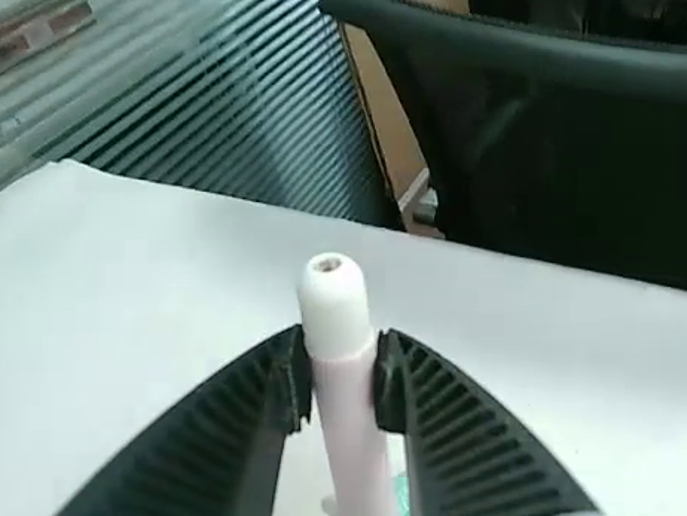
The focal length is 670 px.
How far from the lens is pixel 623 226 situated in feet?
1.80

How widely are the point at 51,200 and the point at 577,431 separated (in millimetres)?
632

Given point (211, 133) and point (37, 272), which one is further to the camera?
point (211, 133)

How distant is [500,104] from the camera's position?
0.51m

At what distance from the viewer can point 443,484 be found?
93 mm

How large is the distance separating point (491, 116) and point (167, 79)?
684 millimetres

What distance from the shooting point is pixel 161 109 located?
3.486ft

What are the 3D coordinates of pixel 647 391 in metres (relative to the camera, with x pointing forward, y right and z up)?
(0.427, 0.196, -0.086)

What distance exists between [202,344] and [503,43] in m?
0.33

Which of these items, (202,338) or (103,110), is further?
(103,110)

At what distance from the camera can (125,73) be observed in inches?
39.23

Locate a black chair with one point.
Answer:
[585,134]

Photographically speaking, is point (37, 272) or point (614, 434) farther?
point (37, 272)

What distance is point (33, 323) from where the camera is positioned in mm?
623

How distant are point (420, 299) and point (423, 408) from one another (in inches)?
16.83

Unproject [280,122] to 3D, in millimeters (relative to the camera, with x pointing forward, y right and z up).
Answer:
(1320, -124, 267)

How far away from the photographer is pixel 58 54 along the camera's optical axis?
0.91 m

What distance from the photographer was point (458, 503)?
0.09 meters
